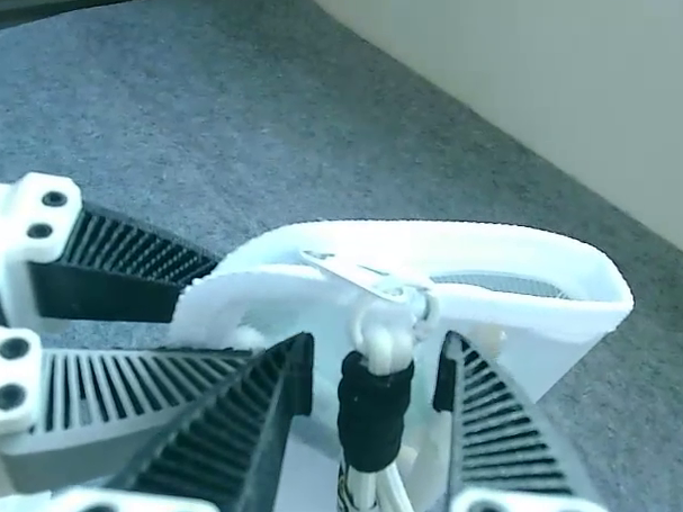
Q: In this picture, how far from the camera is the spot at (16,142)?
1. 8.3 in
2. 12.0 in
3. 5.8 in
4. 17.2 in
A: 4
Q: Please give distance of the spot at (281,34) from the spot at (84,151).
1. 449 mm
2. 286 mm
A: 2
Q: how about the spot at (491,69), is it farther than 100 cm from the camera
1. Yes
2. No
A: 2
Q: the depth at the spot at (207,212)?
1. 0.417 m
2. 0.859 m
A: 1
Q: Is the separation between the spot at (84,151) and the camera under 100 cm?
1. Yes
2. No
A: 1
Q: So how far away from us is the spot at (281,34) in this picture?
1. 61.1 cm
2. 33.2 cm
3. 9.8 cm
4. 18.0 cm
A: 1
